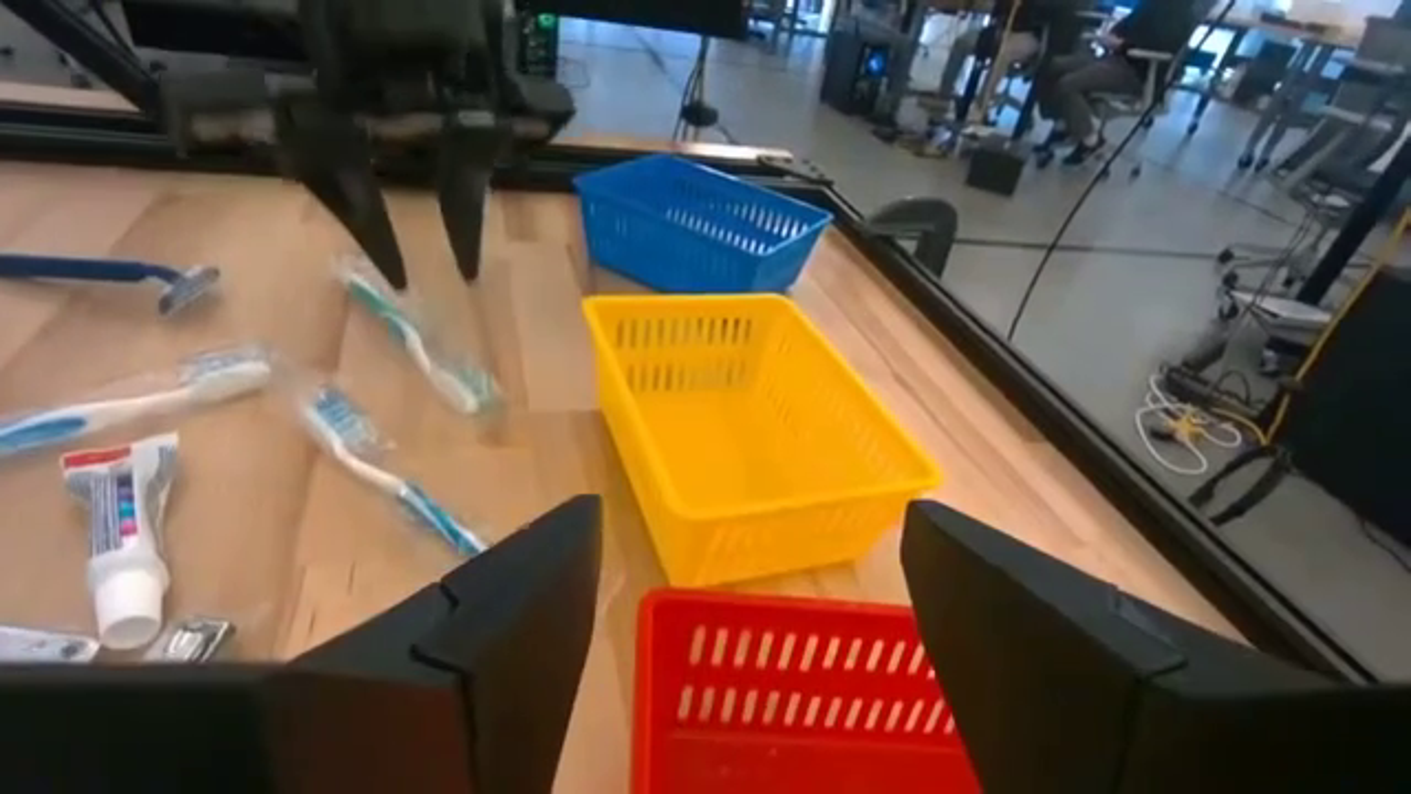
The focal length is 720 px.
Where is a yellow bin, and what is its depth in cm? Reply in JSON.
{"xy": [777, 464], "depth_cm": 35.8}
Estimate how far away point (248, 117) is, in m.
0.30
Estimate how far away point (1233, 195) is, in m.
3.99
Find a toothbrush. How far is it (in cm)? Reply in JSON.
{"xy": [336, 420], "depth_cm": 31.7}
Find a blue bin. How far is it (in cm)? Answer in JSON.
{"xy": [722, 245], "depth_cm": 44.1}
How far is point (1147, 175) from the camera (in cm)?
421.8
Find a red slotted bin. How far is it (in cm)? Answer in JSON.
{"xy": [790, 702], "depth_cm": 22.8}
